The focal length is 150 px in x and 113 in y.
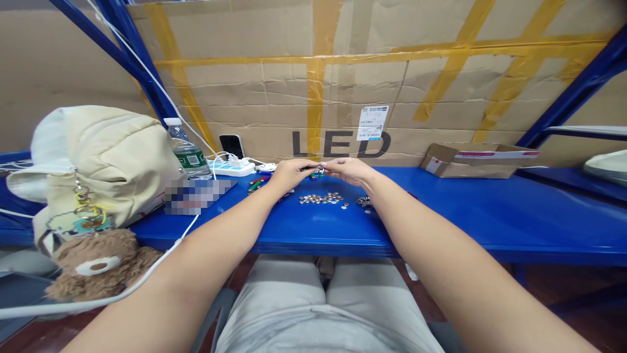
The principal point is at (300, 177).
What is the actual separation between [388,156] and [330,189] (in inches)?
12.24

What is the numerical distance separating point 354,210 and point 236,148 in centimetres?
50.5

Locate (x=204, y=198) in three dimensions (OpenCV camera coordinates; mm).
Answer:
(-304, 89, 487)

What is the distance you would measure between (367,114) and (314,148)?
0.208 meters

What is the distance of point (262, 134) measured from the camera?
0.526 meters

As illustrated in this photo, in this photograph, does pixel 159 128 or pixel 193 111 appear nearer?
pixel 159 128

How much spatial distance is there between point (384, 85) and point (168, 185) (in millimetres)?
658

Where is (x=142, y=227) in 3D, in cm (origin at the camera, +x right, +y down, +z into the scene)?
(-28.8, 12.2, 28.0)

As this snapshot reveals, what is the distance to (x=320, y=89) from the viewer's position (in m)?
0.430

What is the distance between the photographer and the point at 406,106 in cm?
43.9

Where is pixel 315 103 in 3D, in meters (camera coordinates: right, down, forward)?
(0.041, -0.285, 0.452)

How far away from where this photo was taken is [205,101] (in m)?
0.458

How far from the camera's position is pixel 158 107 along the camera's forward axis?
0.455m

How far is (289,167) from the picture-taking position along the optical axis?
310 mm

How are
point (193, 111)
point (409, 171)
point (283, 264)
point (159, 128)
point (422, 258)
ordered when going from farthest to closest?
point (409, 171)
point (193, 111)
point (283, 264)
point (159, 128)
point (422, 258)

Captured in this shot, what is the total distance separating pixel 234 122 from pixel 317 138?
27.7cm

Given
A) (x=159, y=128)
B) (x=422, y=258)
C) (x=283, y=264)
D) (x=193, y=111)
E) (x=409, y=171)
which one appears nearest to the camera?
(x=422, y=258)

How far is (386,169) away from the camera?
0.612m

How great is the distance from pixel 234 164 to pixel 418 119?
1.946 feet

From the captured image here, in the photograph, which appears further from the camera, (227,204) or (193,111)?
(193,111)

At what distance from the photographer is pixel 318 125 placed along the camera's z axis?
19.60 inches

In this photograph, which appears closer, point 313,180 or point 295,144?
point 313,180

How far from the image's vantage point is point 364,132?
502mm
